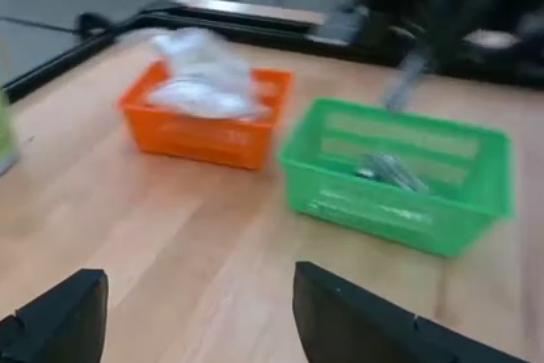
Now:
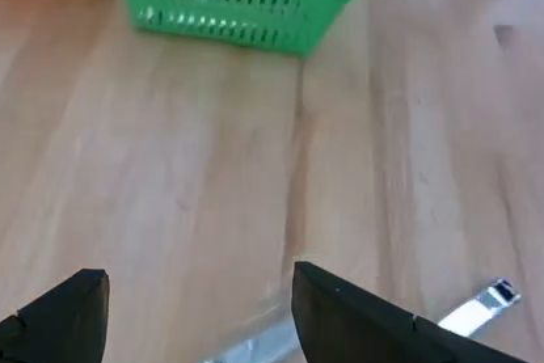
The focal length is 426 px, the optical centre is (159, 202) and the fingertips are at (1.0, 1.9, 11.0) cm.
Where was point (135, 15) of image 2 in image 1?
[293, 200]
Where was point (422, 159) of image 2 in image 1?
out of view
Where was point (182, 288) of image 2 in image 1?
out of view
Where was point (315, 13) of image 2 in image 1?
[459, 226]
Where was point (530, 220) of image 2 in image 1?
out of view
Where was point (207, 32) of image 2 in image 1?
[355, 224]
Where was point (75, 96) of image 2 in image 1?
[233, 255]
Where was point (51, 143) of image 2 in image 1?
[207, 292]
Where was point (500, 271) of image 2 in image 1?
out of view
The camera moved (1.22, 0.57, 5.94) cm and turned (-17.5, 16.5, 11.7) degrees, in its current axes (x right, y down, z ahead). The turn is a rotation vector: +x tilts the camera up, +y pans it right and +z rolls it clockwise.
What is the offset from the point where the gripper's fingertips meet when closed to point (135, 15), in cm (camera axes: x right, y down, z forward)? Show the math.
In image 1: (293, 200)
Lens distortion: small
With the camera's turn undone = (293, 200) rotated by (17.5, -16.5, -11.7) degrees = (153, 53)
Parallax in y = 53 - 15 = 38 px
Pixels from centre = 53 - 202 = -149 px
Depth = (focal length * move down - pixels from centre * move ahead) / parallax = (426 * 0.57 - (-149) * 5.94) / 38 = (242.82 - (-885.06)) / 38 = 1127.88 / 38 = 29.7 cm
Right of the camera = (x - centre x) * depth / focal length = (135 - 159) * 29.7 / 426 = -1.7 cm
Down from the camera = (y - centre y) * depth / focal length = (15 - 202) * 29.7 / 426 = -13.0 cm
From the fingertips = (right, down, depth) - fingertips = (-1.7, -13.0, 29.7) - (1.0, 1.9, 11.0) = (-2.7, -14.9, 18.7) cm
Between the fingers? no
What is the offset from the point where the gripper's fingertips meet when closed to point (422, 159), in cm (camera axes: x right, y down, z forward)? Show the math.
In image 1: out of view, so can't triangulate
Depth ~ 26.8 cm
Right of the camera ~ 16.7 cm
Down from the camera ~ -2.7 cm
From the fingertips = (right, down, depth) - fingertips = (16.7, -2.7, 26.8) - (1.0, 1.9, 11.0) = (15.7, -4.6, 15.8) cm
Between the fingers? no
